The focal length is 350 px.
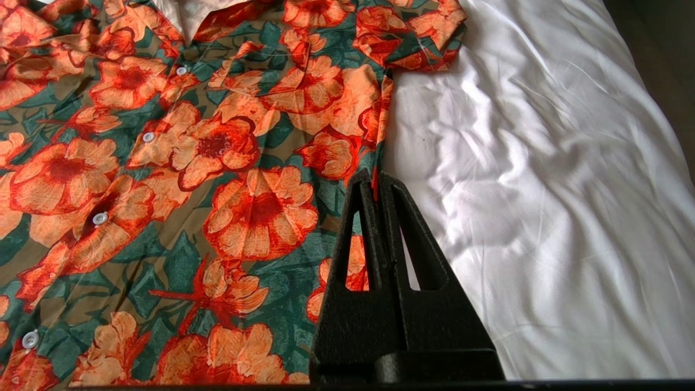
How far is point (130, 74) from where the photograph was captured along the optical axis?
0.45 meters

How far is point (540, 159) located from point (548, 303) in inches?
5.36

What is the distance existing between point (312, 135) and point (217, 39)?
0.23 meters

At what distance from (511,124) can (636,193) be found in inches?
5.08

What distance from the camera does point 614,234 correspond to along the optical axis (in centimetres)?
29.2

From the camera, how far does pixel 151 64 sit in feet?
1.44

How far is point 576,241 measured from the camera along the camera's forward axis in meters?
0.29

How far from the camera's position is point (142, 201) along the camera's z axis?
34.1cm

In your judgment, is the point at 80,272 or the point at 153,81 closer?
the point at 80,272

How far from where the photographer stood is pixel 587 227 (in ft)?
0.96

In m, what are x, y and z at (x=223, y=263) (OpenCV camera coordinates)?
(-0.109, 0.060, 0.300)

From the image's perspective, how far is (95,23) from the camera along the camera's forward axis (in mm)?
520

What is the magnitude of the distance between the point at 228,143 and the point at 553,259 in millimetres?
327

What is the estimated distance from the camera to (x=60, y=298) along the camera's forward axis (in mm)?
288

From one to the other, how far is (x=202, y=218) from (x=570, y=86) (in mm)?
418

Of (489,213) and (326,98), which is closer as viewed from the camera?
(489,213)

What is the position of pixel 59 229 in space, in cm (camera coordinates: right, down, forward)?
(-27.1, 3.5, 32.3)

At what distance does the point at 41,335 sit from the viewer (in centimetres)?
27.3

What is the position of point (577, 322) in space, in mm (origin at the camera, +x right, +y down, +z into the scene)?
(170, 97, 258)

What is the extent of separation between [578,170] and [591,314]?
0.14 meters

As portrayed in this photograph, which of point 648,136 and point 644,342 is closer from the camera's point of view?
point 644,342
